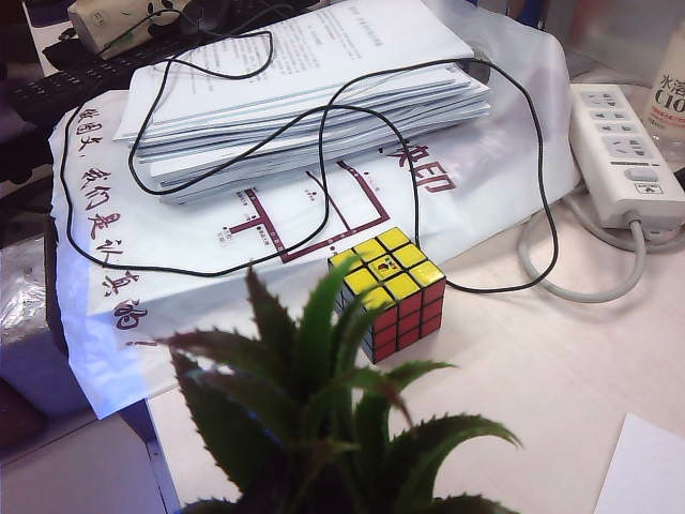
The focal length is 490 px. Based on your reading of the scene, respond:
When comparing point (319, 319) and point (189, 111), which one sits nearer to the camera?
point (319, 319)

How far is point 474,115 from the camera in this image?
0.449 meters

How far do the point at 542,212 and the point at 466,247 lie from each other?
0.087 meters

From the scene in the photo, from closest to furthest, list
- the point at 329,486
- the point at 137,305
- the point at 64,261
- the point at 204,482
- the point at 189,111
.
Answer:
1. the point at 329,486
2. the point at 204,482
3. the point at 137,305
4. the point at 64,261
5. the point at 189,111

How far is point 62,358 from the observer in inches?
39.56

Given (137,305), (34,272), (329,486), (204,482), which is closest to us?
(329,486)

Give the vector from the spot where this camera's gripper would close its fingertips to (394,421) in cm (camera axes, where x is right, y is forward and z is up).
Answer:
(3.8, 21.0, -6.7)

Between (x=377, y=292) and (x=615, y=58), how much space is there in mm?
489

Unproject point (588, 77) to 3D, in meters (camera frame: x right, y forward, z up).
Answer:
(0.286, 0.584, 0.212)

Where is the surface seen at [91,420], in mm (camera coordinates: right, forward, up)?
(-588, 1118, -377)

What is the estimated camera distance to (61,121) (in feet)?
1.767

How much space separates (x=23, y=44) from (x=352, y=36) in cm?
85.6

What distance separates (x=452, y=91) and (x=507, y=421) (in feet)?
0.909

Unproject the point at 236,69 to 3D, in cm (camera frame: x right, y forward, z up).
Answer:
(-11.1, 48.3, 18.4)

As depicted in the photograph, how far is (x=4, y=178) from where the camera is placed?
118.9 cm

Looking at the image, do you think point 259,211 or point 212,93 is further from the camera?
point 212,93

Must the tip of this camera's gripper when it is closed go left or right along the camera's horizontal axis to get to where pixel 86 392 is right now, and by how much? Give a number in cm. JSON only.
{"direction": "left", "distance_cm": 16.8}

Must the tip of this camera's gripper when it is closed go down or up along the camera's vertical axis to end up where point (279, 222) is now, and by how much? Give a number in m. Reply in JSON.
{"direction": "up", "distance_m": 0.065}

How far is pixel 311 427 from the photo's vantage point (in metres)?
0.091

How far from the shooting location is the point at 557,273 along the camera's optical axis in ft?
1.256

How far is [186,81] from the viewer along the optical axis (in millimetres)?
471

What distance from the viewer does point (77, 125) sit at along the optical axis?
1.692 feet

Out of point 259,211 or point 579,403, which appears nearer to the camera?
point 579,403

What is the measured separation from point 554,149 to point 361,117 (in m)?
0.167

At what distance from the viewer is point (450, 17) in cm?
53.8

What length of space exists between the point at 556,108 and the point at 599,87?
0.106 m

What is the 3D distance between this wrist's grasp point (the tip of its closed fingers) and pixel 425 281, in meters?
0.222
